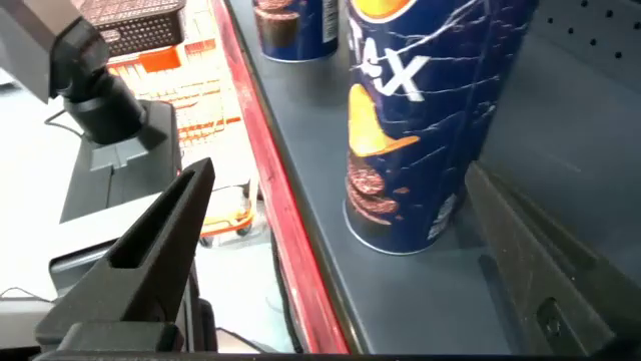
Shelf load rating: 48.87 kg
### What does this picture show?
A dark blue cylindrical container stands on a grey shelf between the dark jaws of a gripper.

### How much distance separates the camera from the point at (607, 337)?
0.063 m

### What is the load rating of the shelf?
48.87 kg

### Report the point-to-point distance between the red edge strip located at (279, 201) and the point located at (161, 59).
0.590 m

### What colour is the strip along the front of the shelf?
The strip is red.

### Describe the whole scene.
Two dark blue cylindrical containers with pictures on them stand on a grey shelf with a red front edge, and the nearer one is between a gripper's dark jaws. Beyond the shelf, on the left, there is a bright floor with orange wire racking or a basket and a dark basket. A black device on a stand is also visible on that side.

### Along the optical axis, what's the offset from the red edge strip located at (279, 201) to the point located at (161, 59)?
0.435 m

